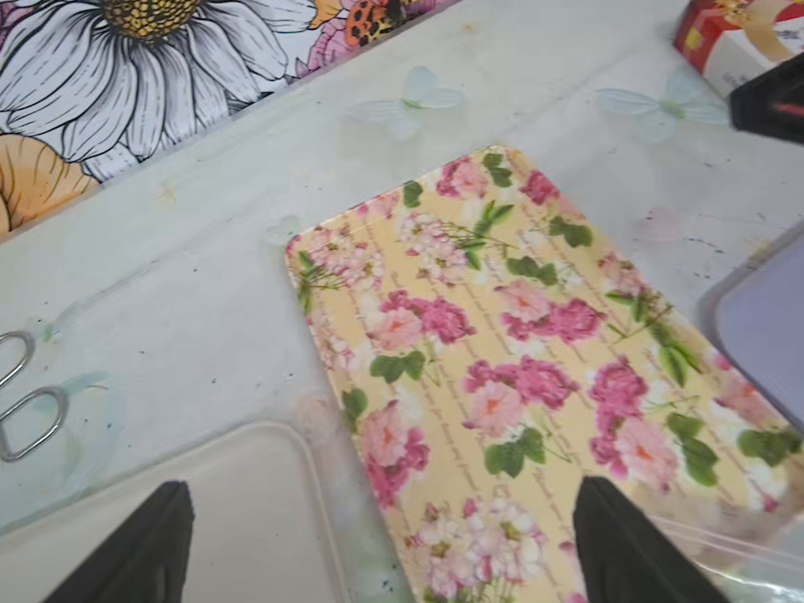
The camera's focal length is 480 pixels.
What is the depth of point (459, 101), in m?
0.488
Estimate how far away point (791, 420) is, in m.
0.266
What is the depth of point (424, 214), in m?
0.398
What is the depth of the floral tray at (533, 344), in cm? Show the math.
True size ~ 21.8 cm
Edges: (371, 490), (699, 334)
Size in pixels = sqrt((699 - 371)**2 + (490 - 334)**2) = 363 px
Depth = focal length * true size / size in pixels = 480 * 21.8 / 363 = 28.8 cm
